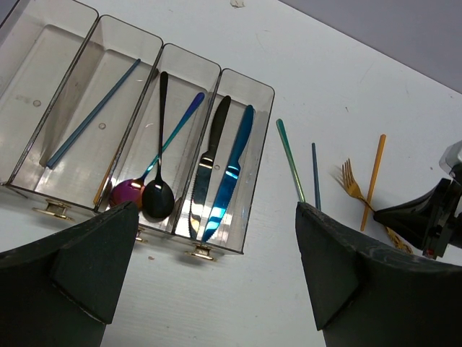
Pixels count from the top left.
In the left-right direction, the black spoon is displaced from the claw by eight centimetres to the left.
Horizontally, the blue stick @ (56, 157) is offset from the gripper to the left.
